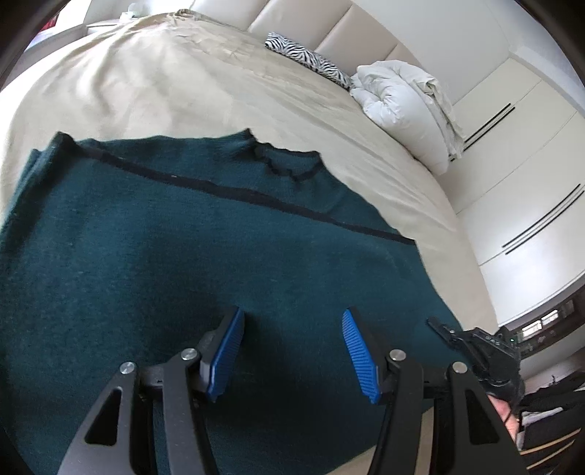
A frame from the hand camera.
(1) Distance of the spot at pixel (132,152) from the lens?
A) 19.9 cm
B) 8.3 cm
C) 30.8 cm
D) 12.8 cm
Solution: D)
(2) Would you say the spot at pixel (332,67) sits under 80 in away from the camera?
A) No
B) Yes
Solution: B)
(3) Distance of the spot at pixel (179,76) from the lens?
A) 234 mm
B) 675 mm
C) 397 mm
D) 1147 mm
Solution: A)
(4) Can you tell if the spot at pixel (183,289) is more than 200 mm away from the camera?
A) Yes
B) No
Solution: B)
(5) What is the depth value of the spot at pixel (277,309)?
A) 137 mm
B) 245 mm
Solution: A)
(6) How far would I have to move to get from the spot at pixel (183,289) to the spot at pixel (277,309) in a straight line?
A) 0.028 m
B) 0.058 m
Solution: B)
